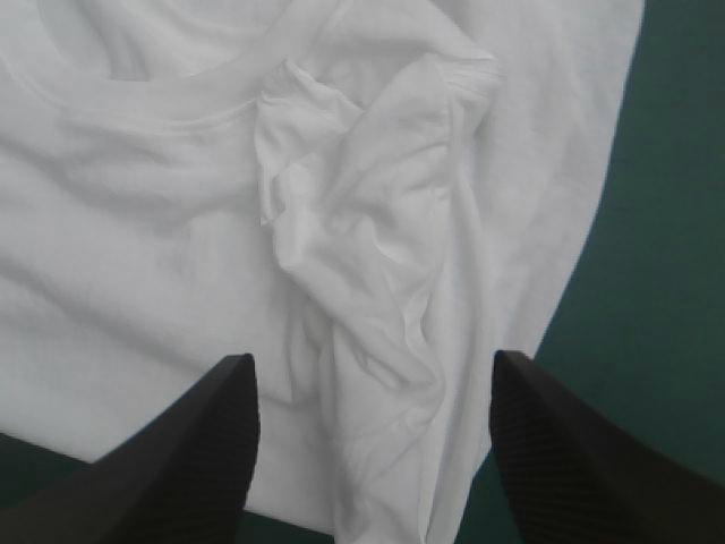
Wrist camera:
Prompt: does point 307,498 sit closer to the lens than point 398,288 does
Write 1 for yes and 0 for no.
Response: 0

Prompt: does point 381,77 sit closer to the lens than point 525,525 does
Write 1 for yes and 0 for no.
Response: 0

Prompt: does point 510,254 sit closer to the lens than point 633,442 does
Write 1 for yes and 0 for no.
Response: 0

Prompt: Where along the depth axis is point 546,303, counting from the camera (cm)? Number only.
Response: 25.4

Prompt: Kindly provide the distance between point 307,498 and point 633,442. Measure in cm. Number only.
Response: 22.6

